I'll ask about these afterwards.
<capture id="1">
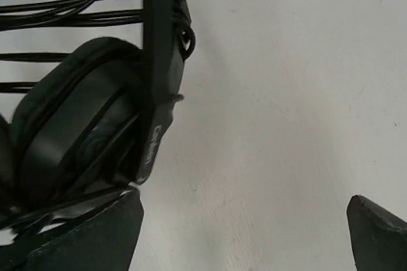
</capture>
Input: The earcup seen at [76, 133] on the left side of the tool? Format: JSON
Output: {"value": true}
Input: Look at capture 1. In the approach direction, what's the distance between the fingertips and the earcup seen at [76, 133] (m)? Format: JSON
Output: {"value_m": 0.029}
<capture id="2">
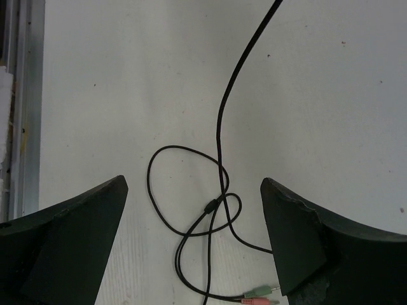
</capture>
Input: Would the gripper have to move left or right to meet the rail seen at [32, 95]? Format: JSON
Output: {"value": "left"}
